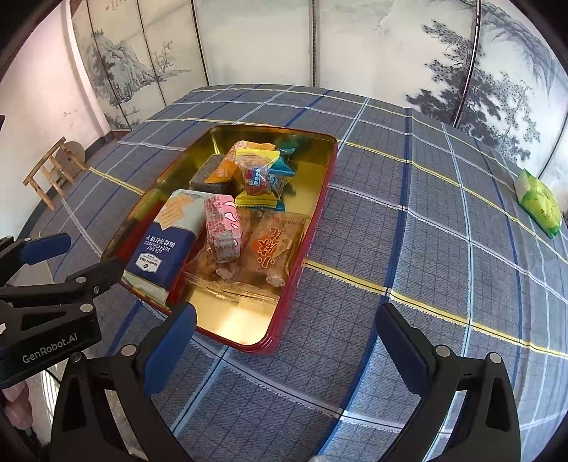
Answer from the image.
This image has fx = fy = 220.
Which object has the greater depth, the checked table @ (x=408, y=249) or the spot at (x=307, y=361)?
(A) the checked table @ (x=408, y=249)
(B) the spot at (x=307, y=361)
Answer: (A)
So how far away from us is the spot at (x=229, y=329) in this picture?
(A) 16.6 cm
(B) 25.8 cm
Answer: (A)
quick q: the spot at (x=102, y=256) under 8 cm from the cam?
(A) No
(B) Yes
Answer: (A)
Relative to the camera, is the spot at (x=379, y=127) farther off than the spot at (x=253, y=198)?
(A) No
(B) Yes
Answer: (B)
